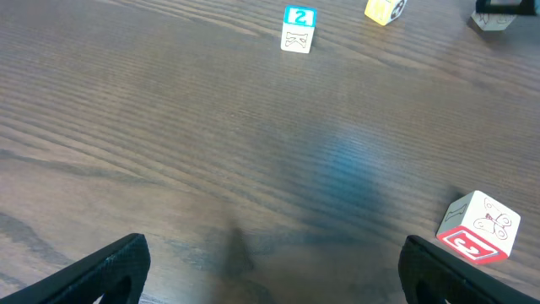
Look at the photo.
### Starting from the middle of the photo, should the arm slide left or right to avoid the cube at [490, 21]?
Left.

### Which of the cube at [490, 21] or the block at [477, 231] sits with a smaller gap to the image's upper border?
The cube.

